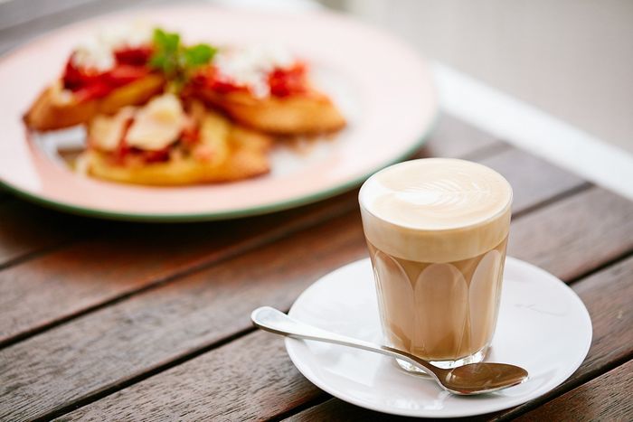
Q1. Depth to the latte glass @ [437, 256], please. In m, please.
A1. About 0.545 metres.

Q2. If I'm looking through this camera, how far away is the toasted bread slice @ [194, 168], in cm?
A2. The camera is 76.9 centimetres from the toasted bread slice @ [194, 168].

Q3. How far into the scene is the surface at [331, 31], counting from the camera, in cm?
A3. 95.8 centimetres.

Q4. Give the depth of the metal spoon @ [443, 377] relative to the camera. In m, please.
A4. About 0.553 metres from the camera.

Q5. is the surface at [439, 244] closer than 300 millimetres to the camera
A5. no

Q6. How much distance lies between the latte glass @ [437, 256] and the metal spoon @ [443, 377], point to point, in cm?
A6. Looks like 5.9 centimetres.

